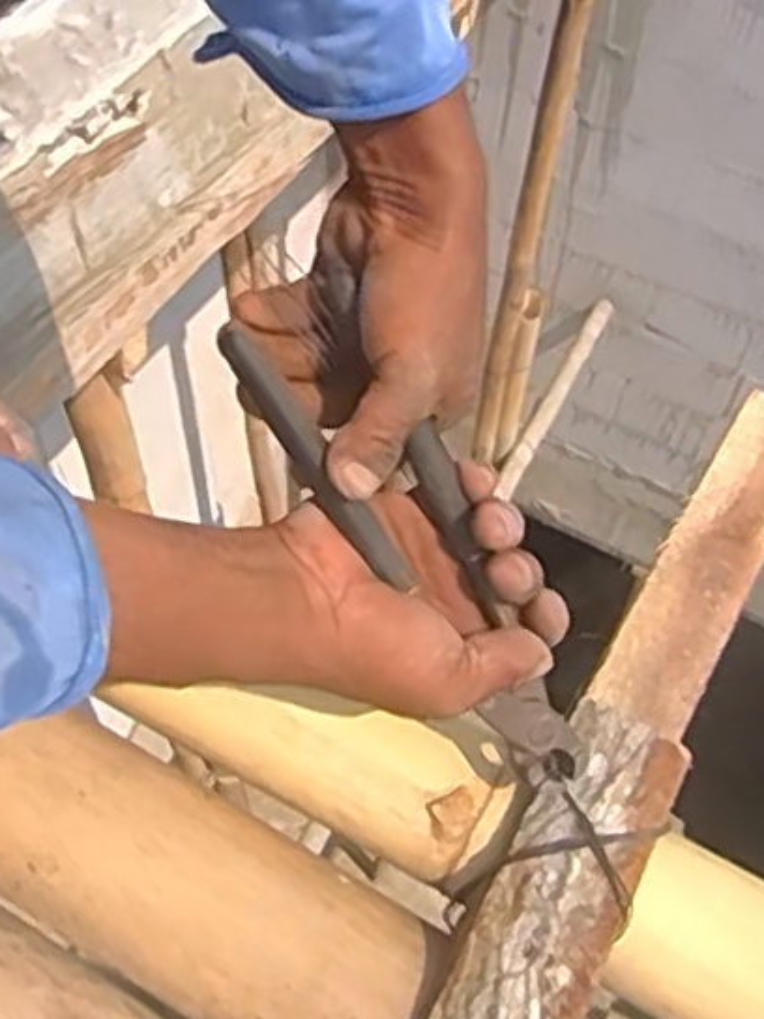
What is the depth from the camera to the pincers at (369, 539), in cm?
43.8
